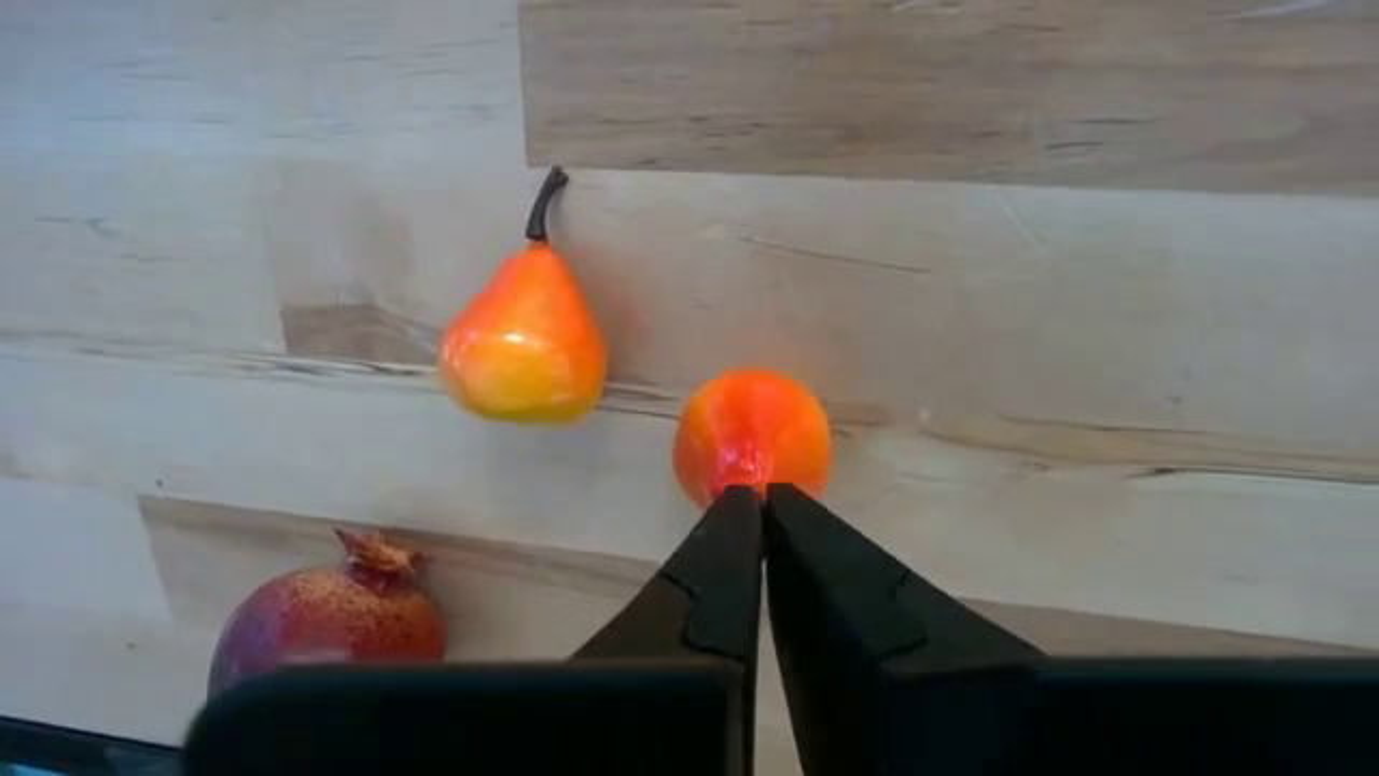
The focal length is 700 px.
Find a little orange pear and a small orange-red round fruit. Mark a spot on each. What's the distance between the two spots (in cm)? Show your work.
Little orange pear: pixel (524, 352), depth ≈ 12.5 cm
Small orange-red round fruit: pixel (755, 442), depth ≈ 12.7 cm
Gap across the image ≈ 4.4 cm
Depth gap = 12.7 - 12.5 = 0.2 cm
Distance = sqrt(gap across the image^2 + depth gap^2) = sqrt(4.4^2 + 0.2^2) = 4.4 cm
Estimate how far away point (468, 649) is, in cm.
18.6
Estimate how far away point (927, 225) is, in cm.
12.9
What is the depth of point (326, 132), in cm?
14.4
